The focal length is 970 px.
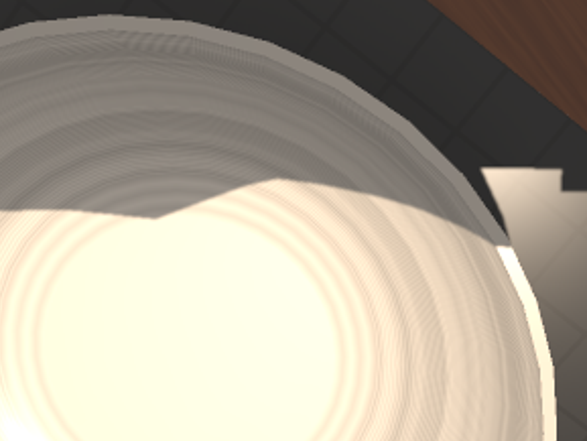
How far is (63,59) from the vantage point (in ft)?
0.718

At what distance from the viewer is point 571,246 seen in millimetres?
254

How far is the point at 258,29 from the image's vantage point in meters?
0.249

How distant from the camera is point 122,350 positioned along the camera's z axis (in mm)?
273

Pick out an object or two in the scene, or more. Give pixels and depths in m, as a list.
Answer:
- bowl (145, 332): 0.270 m

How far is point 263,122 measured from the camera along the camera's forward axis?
234 mm

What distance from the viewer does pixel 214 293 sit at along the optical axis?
265mm

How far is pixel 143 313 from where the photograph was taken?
0.883 ft
